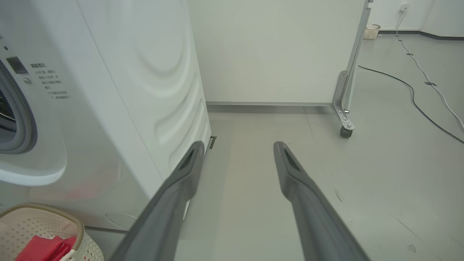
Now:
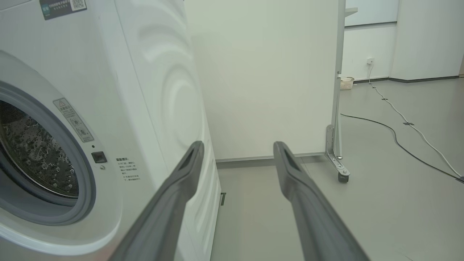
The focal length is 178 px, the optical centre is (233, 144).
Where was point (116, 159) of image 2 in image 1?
[32, 65]
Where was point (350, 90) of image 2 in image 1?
[373, 40]
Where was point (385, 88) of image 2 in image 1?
[412, 42]
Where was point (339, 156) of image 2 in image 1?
[346, 109]
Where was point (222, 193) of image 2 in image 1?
[212, 137]
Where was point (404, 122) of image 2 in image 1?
[425, 82]
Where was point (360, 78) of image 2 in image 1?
[387, 28]
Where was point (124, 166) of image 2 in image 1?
[44, 76]
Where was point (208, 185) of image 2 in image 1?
[193, 126]
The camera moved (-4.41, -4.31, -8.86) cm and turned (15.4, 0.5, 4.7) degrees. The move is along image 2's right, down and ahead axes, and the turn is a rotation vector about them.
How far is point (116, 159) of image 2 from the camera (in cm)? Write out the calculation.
Match in image 1: (32, 65)
Lens distortion: too large to triangulate
Depth: about 29.0 cm
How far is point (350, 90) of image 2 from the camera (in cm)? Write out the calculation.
Match in image 1: (373, 40)
Lens distortion: too large to triangulate
Depth: about 268.2 cm
